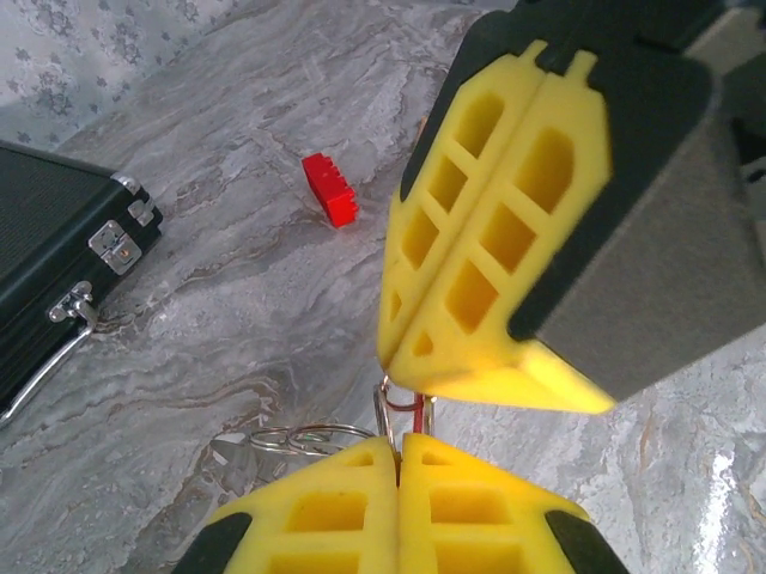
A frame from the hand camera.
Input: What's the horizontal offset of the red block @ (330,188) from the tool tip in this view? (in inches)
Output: 2.0 inches to the left
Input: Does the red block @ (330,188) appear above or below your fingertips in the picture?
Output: above
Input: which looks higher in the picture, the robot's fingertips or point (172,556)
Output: the robot's fingertips
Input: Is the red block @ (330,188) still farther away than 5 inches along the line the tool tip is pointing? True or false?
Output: true
